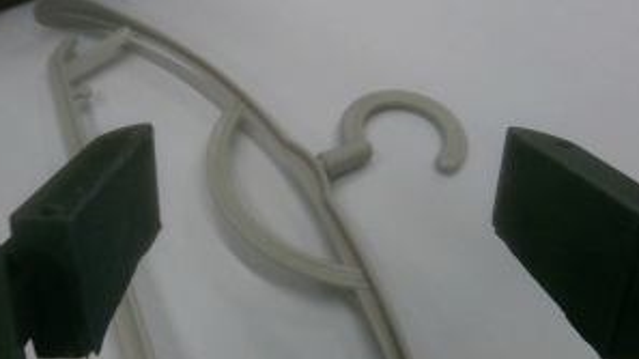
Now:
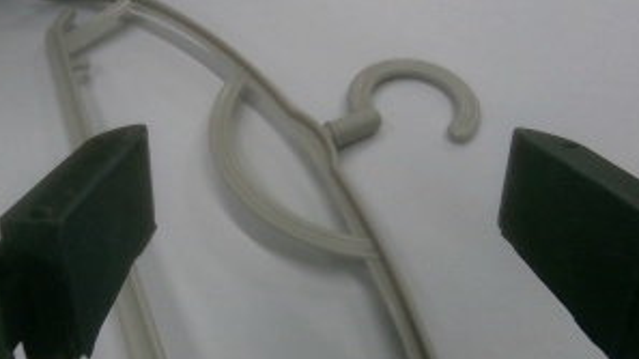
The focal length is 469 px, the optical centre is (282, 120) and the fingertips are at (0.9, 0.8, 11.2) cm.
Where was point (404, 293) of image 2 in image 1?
[392, 321]
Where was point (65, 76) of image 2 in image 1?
[66, 104]
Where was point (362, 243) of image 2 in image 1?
[353, 274]
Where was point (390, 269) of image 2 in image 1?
[379, 299]
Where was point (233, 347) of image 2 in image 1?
out of view
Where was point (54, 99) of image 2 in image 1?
[56, 127]
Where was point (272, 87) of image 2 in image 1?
[267, 117]
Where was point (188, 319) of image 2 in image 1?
[185, 347]
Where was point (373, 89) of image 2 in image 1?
[364, 120]
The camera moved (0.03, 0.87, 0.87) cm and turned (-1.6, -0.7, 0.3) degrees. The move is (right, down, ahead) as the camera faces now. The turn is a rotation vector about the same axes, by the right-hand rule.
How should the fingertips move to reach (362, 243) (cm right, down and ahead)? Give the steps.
Same point in image 1: (353, 274)
Lens distortion: small
Without the rotation = (353, 274) rotated by (1.6, 0.7, -0.3) degrees = (359, 260)
Parallax in y = 260 - 243 = 17 px
Pixels from centre = 260 - 120 = 140 px
Depth = (focal length × move down - pixels from centre × move ahead) / parallax = (469 × 0.87 - 140 × 0.87) / 17 = (408.03 - 121.8) / 17 = 286.23 / 17 = 16.8 cm
Right of the camera = (x - centre x) × depth / focal length = (362 - 282) × 16.8 / 469 = 2.9 cm
Down from the camera = (y - centre y) × depth / focal length = (243 - 120) × 16.8 / 469 = 4.4 cm
From the fingertips = (right, down, depth) - fingertips = (2.9, 4.4, 16.8) - (0.9, 0.8, 11.2) = (2.0, 3.6, 5.6) cm
Between the fingers? no
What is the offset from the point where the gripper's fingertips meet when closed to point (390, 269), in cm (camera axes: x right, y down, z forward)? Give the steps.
Same point in image 1: (379, 299)
Lens distortion: small
Without the rotation = (379, 299) rotated by (1.6, 0.7, -0.3) degrees = (385, 284)
Parallax in y = 284 - 269 = 15 px
Pixels from centre = 284 - 120 = 164 px
Depth = (focal length × move down - pixels from centre × move ahead) / parallax = (469 × 0.87 - 164 × 0.87) / 15 = (408.03 - 142.68) / 15 = 265.35 / 15 = 17.7 cm
Right of the camera = (x - centre x) × depth / focal length = (390 - 282) × 17.7 / 469 = 4.1 cm
Down from the camera = (y - centre y) × depth / focal length = (269 - 120) × 17.7 / 469 = 5.6 cm
From the fingertips = (right, down, depth) - fingertips = (4.1, 5.6, 17.7) - (0.9, 0.8, 11.2) = (3.2, 4.8, 6.5) cm
Between the fingers? no
